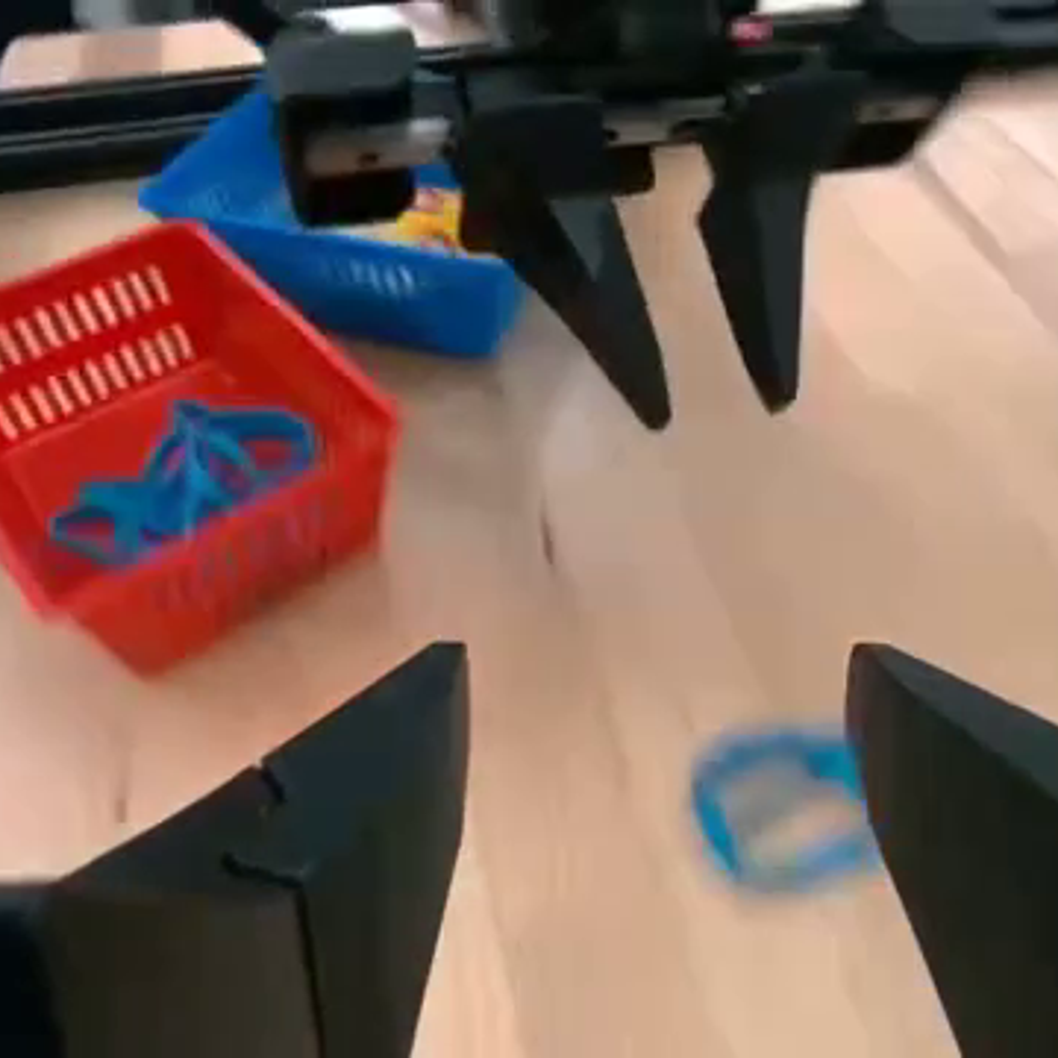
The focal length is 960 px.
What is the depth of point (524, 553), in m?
0.323
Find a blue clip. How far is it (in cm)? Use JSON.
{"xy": [797, 762], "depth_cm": 27.3}
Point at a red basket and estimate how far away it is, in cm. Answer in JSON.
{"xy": [45, 368], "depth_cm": 34.2}
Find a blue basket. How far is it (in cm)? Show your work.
Pixel: (386, 292)
Opposite edges: (195, 145), (491, 352)
Size in pixels = √((491 − 195)² + (352 − 145)²) = 361 px
True size ≈ 15.0 cm
Distance = focal length × true size / size in pixels = 960 × 15.0 / 361 = 39.9 cm
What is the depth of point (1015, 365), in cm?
39.2
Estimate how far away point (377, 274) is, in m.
0.358
